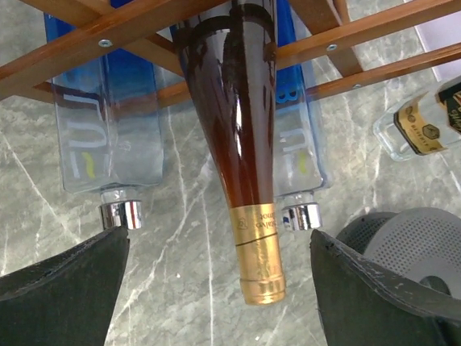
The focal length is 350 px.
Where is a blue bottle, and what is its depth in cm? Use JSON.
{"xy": [104, 92], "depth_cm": 28.5}
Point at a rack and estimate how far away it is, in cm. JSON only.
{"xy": [123, 27], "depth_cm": 18.9}
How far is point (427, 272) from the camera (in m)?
0.362
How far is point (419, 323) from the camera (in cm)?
6.3
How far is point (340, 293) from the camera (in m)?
0.107
